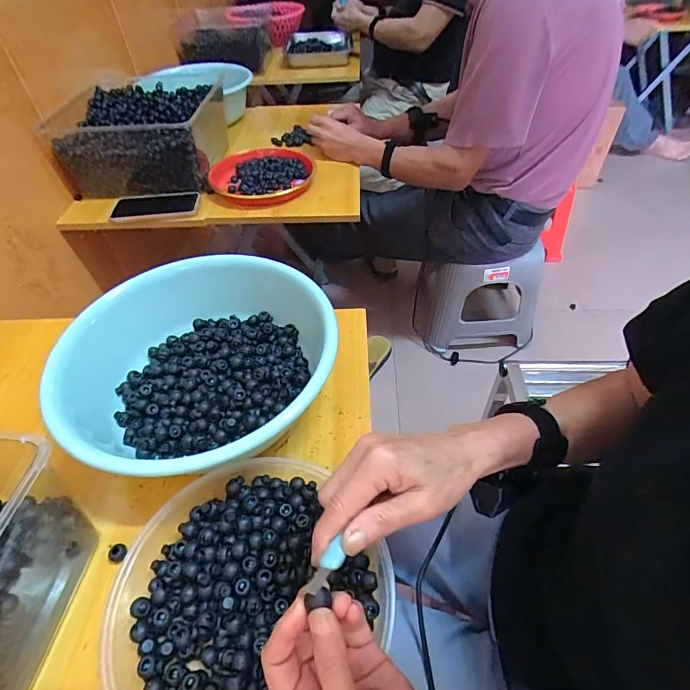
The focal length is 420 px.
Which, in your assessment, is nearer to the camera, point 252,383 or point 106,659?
point 106,659

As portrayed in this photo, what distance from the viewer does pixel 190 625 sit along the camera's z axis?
1.122ft

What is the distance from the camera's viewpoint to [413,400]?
1.13 meters

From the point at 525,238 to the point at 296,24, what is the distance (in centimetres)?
106.9

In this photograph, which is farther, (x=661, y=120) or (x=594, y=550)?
(x=661, y=120)

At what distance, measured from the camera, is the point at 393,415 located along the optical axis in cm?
111.2

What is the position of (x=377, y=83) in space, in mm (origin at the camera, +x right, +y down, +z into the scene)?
(117, -943, 1510)

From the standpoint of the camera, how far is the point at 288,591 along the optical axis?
0.36m

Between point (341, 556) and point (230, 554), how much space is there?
164 millimetres

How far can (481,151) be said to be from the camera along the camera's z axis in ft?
2.53

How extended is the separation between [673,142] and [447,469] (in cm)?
253.2

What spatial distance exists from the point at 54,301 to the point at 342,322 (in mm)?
589

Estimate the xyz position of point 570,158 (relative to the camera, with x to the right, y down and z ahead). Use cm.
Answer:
(42.4, -35.2, 78.8)

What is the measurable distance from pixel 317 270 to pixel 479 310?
54.3 cm

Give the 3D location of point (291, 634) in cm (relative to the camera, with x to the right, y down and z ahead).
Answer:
(-3.2, 17.0, 24.6)

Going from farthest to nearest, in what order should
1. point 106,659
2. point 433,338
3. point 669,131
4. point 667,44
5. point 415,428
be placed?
1. point 669,131
2. point 667,44
3. point 433,338
4. point 415,428
5. point 106,659

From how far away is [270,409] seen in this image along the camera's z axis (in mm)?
471

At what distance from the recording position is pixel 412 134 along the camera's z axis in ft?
3.41

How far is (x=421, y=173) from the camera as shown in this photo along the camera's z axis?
0.83 meters

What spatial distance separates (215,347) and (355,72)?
1.24m

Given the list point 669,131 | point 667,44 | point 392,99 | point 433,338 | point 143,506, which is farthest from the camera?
point 669,131

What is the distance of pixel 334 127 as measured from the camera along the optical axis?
886 mm

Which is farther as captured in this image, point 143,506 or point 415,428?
point 415,428
